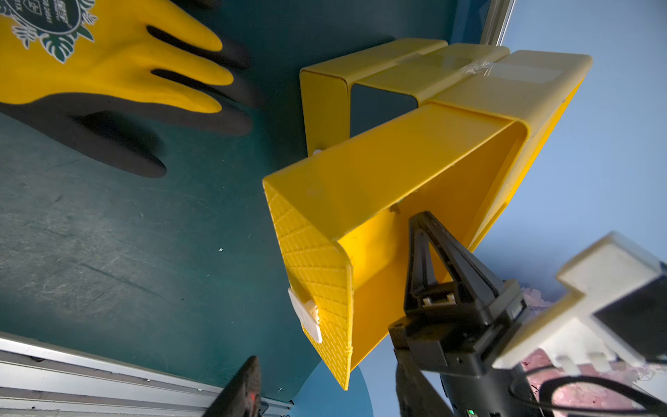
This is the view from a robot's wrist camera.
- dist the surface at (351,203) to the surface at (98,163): 20.2 centimeters
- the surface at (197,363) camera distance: 36.4 centimeters
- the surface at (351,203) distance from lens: 10.4 centimeters
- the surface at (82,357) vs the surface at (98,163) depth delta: 5.8 centimeters
